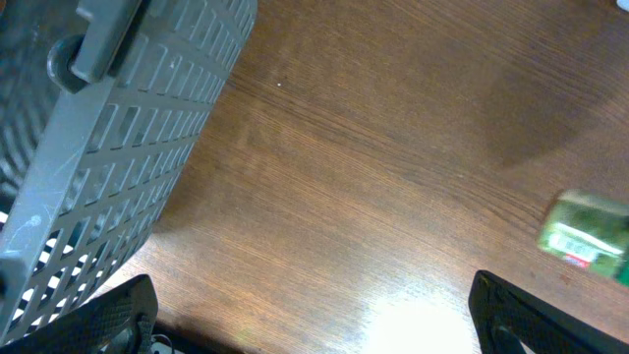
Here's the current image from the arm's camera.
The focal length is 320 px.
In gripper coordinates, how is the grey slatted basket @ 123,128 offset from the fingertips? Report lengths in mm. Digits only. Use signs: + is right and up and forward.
(-110, 18, 105)
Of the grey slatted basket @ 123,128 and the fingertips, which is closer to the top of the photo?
the grey slatted basket @ 123,128
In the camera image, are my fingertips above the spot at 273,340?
yes
